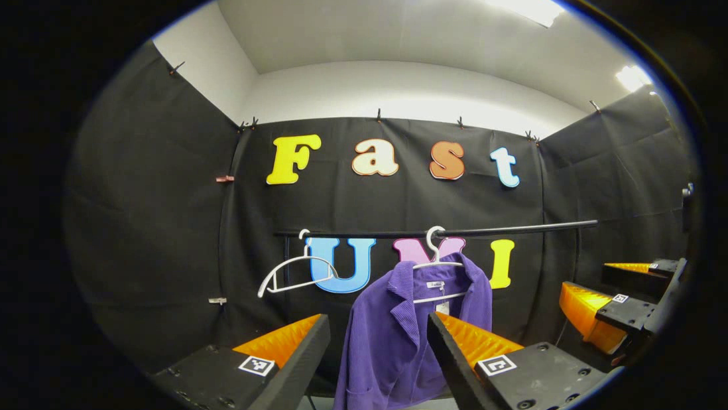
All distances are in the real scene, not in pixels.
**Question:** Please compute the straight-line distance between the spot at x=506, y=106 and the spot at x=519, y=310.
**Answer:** ~73.5 in

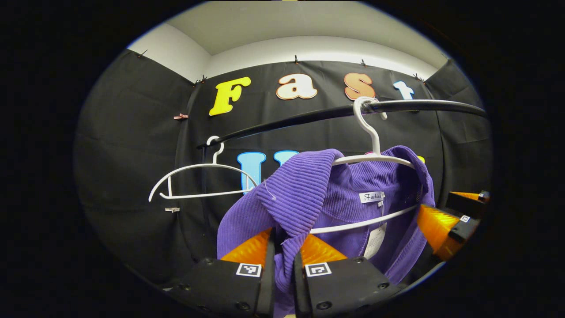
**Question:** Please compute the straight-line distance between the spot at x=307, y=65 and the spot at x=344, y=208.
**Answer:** ~39.5 in

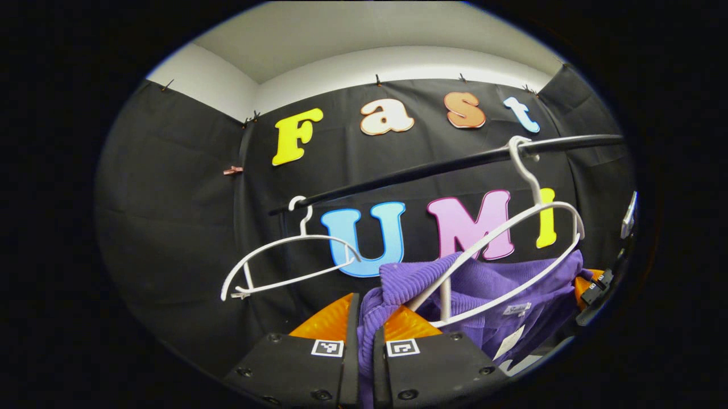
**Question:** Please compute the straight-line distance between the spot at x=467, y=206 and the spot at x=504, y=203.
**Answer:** ~6.6 in

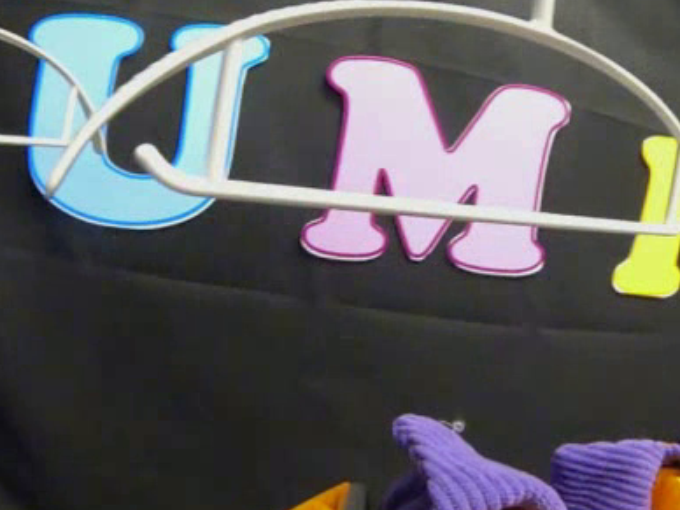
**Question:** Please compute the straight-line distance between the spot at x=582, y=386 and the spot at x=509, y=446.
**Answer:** ~6.5 in

